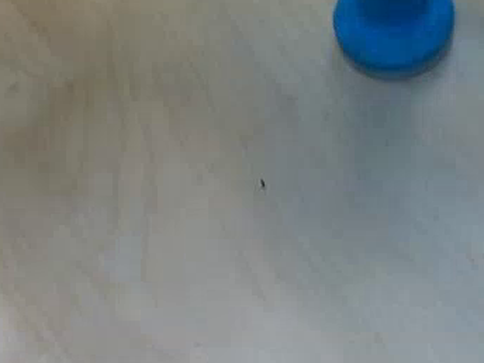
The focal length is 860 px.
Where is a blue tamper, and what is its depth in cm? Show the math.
Position in the image: (393, 9)
Edges: (334, 11), (453, 11)
Size in pixels = 453 - 334 = 119 px
True size: about 5.0 cm
Distance = focal length * true size / size in pixels = 860 * 5.0 / 119 = 36.1 cm
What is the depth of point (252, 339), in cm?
32.8
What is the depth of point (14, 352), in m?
0.335
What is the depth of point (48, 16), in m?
0.393
